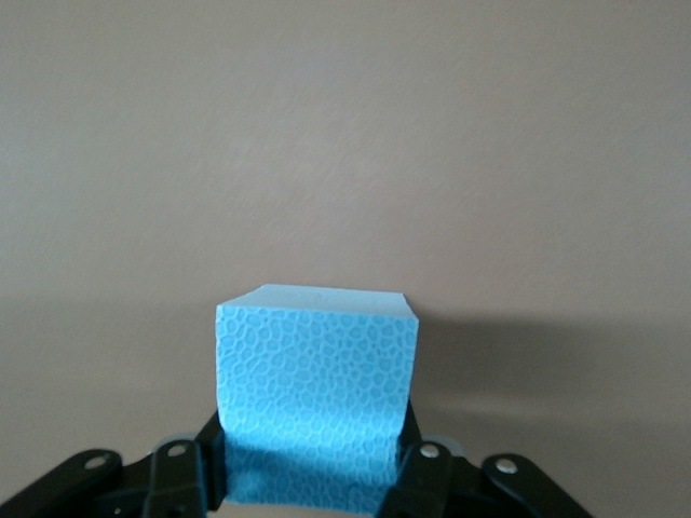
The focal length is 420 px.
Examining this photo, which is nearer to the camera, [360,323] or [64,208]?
[360,323]

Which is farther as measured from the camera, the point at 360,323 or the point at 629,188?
the point at 629,188

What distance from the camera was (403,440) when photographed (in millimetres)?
123

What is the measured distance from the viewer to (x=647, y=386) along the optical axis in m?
0.171

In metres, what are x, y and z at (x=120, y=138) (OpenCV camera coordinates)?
(-0.103, -0.055, 0.188)

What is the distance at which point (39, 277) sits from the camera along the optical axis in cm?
19.3

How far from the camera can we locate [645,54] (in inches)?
6.62

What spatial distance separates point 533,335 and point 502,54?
118 millimetres

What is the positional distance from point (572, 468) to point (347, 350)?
0.410ft

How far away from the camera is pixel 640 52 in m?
0.168

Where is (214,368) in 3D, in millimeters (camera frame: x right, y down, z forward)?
(-60, 48, 187)

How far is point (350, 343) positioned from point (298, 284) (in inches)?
2.57

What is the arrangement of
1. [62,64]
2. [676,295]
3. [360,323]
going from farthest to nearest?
1. [62,64]
2. [676,295]
3. [360,323]

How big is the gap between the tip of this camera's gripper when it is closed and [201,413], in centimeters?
6.1

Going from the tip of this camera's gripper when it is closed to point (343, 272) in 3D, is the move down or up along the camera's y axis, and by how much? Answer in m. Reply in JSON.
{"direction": "up", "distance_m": 0.055}

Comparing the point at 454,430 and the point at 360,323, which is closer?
the point at 360,323

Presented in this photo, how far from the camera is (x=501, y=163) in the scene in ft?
0.572

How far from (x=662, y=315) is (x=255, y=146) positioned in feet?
0.607

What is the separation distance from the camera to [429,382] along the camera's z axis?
0.179 meters

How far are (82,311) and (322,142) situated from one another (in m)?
0.135

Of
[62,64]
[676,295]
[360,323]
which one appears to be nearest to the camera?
[360,323]

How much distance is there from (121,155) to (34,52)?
0.209ft

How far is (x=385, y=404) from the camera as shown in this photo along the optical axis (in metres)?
0.124

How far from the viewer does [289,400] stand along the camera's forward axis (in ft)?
0.411

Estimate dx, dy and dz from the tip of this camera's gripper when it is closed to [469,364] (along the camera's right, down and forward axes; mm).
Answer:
(62, -16, 14)

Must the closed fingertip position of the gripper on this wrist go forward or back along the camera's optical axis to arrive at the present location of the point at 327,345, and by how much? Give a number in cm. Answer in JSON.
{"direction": "back", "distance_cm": 4.1}

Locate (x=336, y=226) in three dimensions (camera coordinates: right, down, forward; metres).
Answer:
(-0.005, -0.015, 0.181)
